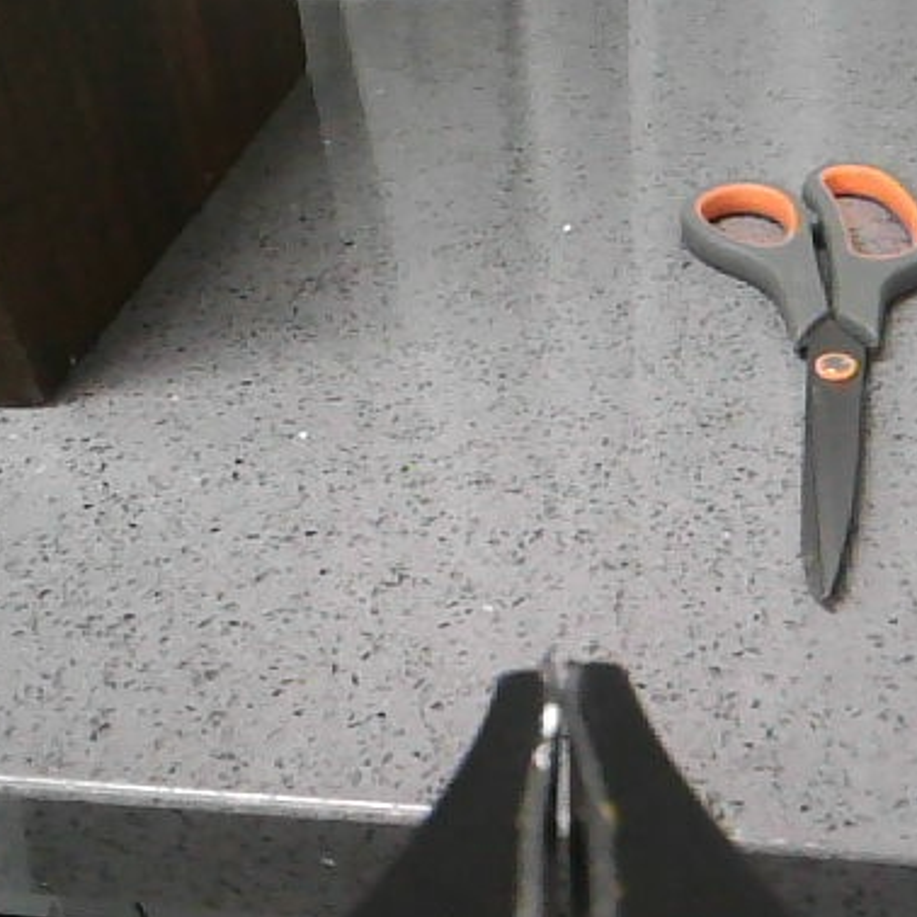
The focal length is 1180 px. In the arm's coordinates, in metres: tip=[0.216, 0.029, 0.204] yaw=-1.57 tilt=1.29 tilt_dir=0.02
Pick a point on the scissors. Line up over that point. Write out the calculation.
Scissors: pixel (823, 311)
Where the gripper would land: below the picture
Gap right in the picture ~ 0.072 m
Gap up in the picture ~ 0.216 m
Picture right, in the arm's axes = (cos(yaw), sin(yaw)) = (cos(-1.57), sin(-1.57)) = (0.001, -1.000)
Picture up, in the arm's axes = (-sin(yaw), cos(yaw)) = (1.000, 0.001)
Move = gap right * picture right + gap up * picture up = 0.072 * (0.001, -1.000) + 0.216 * (1.000, 0.001) = (0.216, -0.072) m
New position = tip + move = (0.216, 0.029) + (0.216, -0.072) = (0.432, -0.043) m
Distance to move = sqrt(0.216**2 + (-0.072)**2) = 0.228 m
Lined up to begin with (within 0.02 m)? 0.228 >= 0.02, so no
